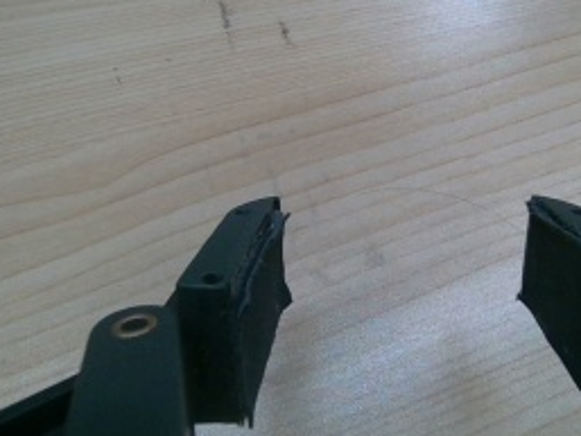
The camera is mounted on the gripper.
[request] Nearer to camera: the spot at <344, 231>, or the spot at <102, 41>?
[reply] the spot at <344, 231>
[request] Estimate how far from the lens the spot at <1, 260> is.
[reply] 15.1 centimetres
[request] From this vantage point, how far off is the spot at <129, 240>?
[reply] 15.0 centimetres
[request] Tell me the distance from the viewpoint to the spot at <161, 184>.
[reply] 15.9 centimetres
